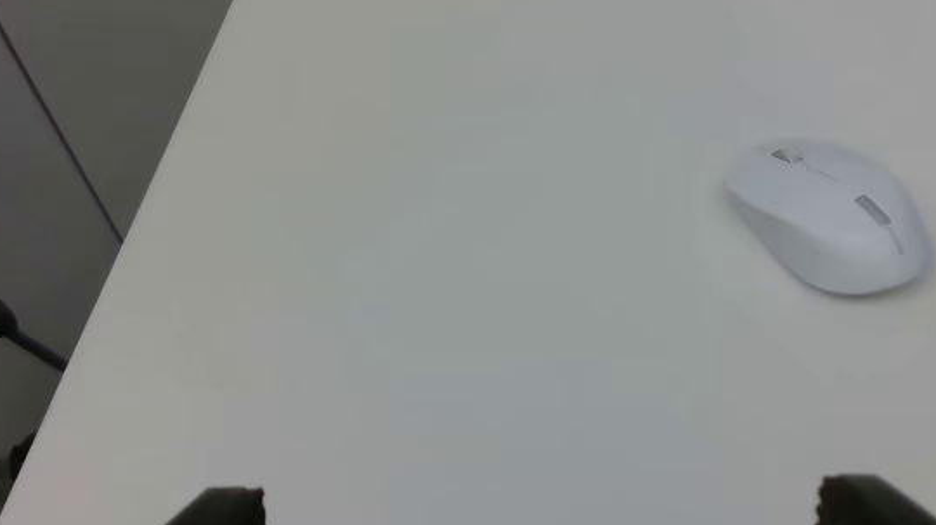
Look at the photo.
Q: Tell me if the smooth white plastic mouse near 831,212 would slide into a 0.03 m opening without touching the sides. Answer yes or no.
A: no
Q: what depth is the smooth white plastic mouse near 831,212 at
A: 45.0 cm
